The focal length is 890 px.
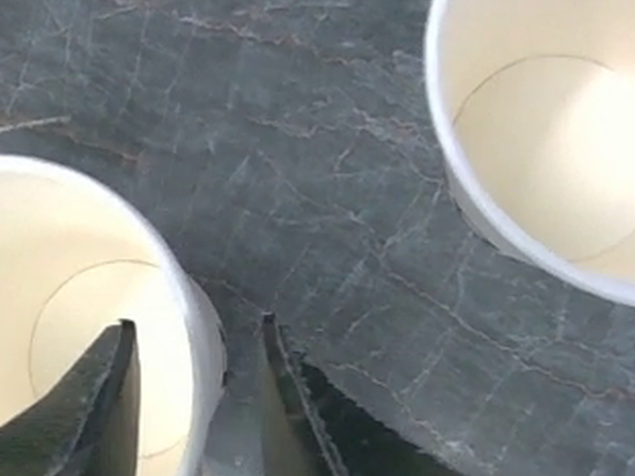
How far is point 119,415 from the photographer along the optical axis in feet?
0.36

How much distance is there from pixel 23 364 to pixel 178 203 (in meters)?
0.07

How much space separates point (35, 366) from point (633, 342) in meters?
0.18

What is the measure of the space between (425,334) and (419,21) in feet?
0.32

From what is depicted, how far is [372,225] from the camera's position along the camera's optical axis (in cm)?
27.4

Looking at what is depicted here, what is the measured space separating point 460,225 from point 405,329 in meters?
0.04

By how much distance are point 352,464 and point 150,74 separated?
0.704 feet

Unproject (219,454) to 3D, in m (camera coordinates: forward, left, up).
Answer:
(0.269, 0.031, -0.067)

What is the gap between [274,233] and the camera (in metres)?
0.28

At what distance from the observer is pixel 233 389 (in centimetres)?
27.1

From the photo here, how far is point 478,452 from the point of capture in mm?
266

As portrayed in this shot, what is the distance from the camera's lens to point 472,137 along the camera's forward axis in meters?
0.27

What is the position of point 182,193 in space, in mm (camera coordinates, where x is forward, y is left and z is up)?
(277, 43, 14)

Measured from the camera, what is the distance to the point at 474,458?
26.6cm

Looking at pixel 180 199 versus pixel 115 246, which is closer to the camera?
pixel 115 246

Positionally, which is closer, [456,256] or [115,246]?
[115,246]

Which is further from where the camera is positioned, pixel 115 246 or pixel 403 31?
pixel 403 31

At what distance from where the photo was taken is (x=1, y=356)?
24.5 centimetres

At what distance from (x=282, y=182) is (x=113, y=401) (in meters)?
0.17

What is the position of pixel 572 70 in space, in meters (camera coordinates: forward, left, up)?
(0.269, -0.073, 0.049)

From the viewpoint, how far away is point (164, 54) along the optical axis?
0.28 meters
